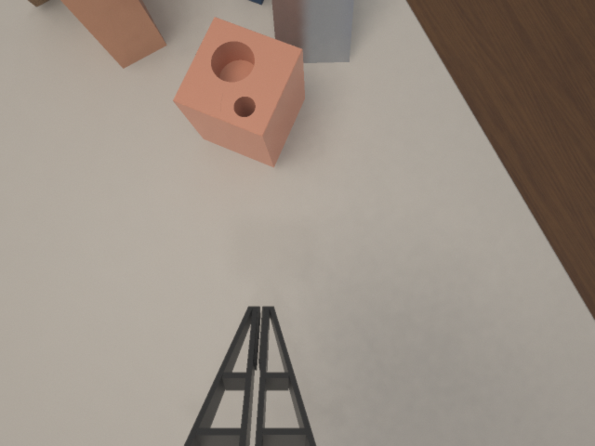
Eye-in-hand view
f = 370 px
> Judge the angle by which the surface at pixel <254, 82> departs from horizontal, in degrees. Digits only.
0
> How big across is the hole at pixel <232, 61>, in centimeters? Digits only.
3.0
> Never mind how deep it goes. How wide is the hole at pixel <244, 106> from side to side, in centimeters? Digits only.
1.4
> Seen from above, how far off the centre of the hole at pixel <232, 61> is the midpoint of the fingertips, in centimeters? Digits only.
15.9
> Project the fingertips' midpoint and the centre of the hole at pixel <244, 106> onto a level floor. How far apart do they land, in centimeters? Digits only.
12.5
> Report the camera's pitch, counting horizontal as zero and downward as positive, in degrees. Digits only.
81
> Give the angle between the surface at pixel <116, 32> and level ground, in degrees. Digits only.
90
